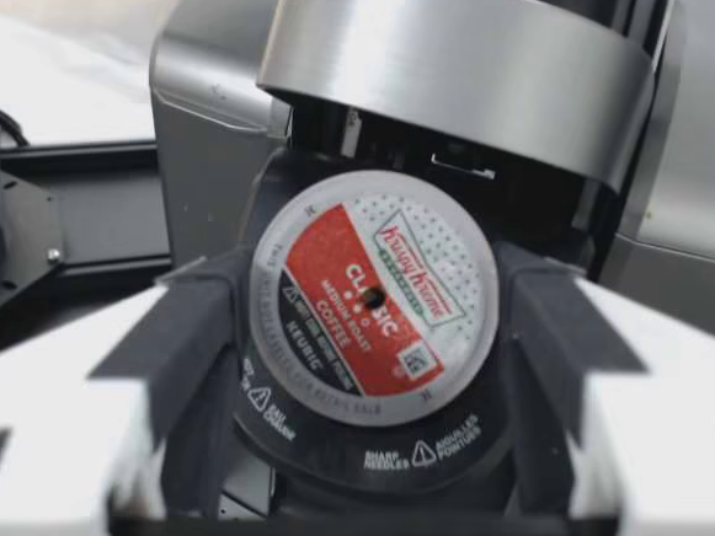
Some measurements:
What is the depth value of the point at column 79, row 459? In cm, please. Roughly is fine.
approximately 6 cm
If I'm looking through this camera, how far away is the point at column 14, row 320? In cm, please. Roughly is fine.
approximately 55 cm
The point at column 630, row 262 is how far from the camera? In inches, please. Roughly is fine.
approximately 10 in
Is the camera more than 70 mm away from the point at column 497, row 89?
yes
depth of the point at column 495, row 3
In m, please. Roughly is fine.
approximately 0.16 m
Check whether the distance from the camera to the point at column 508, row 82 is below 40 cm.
yes
